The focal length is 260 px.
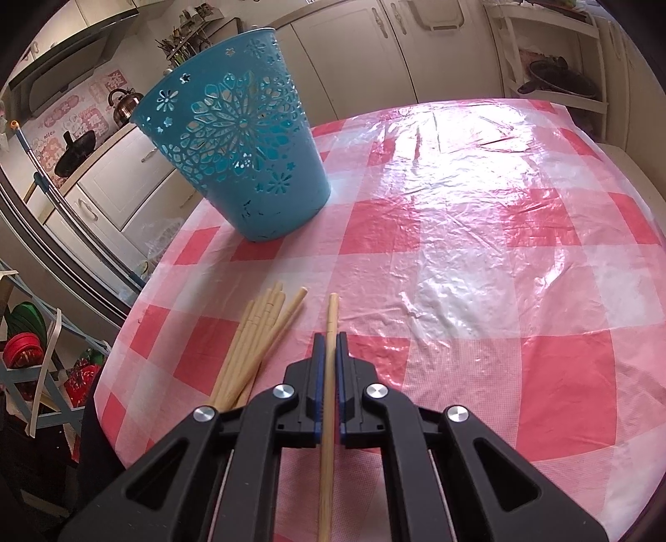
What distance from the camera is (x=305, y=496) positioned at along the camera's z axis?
8.6 cm

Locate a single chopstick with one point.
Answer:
[329,417]

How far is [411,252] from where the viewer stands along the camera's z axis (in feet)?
0.495

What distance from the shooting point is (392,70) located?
0.732 meters

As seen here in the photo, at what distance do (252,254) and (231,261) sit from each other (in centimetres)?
2.5

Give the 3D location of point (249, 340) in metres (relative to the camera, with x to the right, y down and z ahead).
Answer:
(-0.053, 0.039, 0.155)

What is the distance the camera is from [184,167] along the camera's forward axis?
0.503 ft

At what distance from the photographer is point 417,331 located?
0.120m

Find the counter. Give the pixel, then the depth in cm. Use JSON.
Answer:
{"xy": [479, 259], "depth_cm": 12.8}

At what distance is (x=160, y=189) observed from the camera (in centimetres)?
100.0

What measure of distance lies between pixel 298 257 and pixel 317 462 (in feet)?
0.455

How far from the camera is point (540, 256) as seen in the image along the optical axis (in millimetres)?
110

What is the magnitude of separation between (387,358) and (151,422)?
0.615 feet

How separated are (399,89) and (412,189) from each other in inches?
37.26

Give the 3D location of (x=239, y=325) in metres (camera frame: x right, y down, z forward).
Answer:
(-0.064, 0.032, 0.167)

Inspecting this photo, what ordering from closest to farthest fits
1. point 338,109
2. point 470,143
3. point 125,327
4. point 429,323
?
point 429,323
point 470,143
point 125,327
point 338,109

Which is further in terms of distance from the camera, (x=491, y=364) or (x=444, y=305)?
(x=444, y=305)

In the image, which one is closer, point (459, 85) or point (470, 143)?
point (470, 143)

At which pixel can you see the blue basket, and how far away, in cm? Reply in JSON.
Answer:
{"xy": [233, 138], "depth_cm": 14.0}

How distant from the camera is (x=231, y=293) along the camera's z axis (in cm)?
19.5
